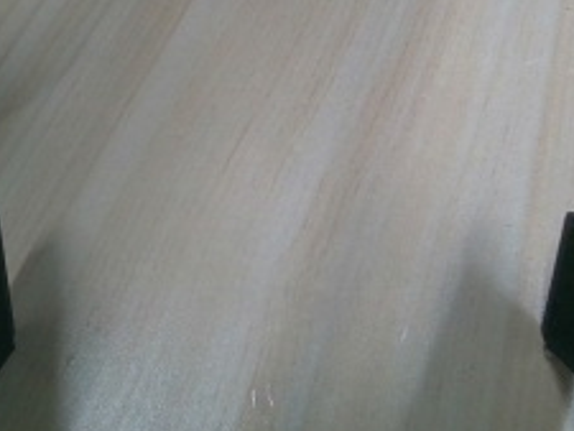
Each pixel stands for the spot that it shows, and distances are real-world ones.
Question: Length of the straight line joining point column 39, row 225 and point column 327, row 371? Answer in a sentence.
Answer: They're about 5.9 cm apart.

Question: Which lies at the greater depth: point column 383, row 116 or point column 126, row 383? Tell me briefly.
Answer: Point column 383, row 116, by depth.

Question: How distant is point column 371, row 399 from point column 350, row 49? Tell me briefly.
Answer: 7.5 cm

Question: Depth of point column 350, row 49 from the viewer? Tell me briefly.
Answer: 12.7 cm or so.

Question: Determine the distance from point column 126, row 383 to point column 383, row 116. Tell me briefly.
Answer: 7.4 cm

Question: Tell me the distance between the camera and point column 371, row 399. Answer in a sentence.
Answer: Its depth is about 9.4 cm.

Question: If I'm looking through this camera, how far away is point column 327, row 371? Answer in a sentence.
Answer: It's 9.5 cm away.

